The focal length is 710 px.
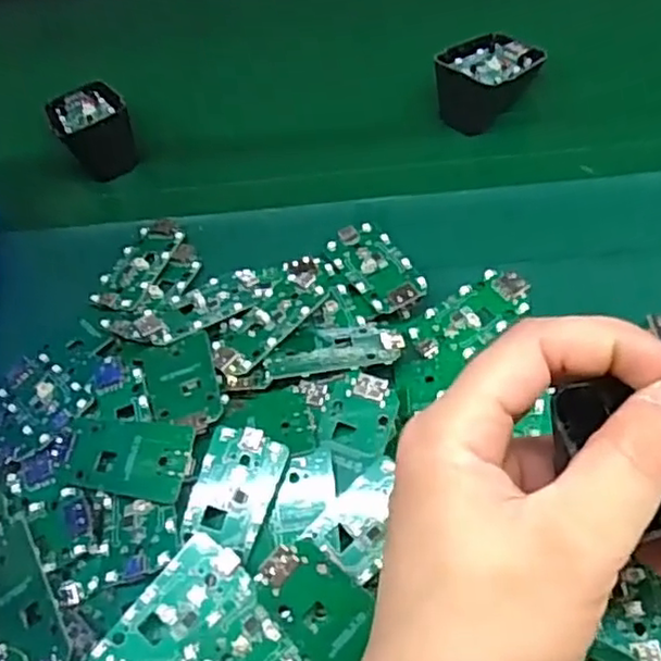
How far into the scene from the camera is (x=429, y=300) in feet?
1.156

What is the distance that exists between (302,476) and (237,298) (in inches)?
4.28

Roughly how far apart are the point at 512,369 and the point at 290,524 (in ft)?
0.436

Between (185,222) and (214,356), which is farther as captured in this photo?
(185,222)

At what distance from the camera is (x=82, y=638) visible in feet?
0.895

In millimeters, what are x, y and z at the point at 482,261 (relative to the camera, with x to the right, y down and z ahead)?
(77, -35, 359)

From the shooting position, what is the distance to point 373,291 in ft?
1.142

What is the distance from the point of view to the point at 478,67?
41.8 cm

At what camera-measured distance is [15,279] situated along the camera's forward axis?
0.388 meters

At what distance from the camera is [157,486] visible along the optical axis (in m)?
0.285

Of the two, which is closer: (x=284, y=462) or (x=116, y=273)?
(x=284, y=462)

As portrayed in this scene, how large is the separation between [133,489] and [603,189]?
0.274 meters

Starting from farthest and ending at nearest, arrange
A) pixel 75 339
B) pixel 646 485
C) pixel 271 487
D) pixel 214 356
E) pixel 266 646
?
pixel 75 339 > pixel 214 356 > pixel 271 487 > pixel 266 646 > pixel 646 485

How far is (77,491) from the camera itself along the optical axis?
29.3cm

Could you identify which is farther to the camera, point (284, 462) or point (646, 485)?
point (284, 462)

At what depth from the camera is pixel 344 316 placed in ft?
1.131

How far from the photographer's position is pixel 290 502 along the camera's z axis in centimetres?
28.0

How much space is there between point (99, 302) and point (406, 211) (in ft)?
0.551

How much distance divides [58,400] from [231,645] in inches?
5.45

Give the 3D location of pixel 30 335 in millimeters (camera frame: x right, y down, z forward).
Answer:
(-154, 3, 364)

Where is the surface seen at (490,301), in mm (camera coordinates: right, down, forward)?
(80, -14, 352)

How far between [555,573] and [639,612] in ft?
0.453

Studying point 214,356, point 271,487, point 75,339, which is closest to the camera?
point 271,487
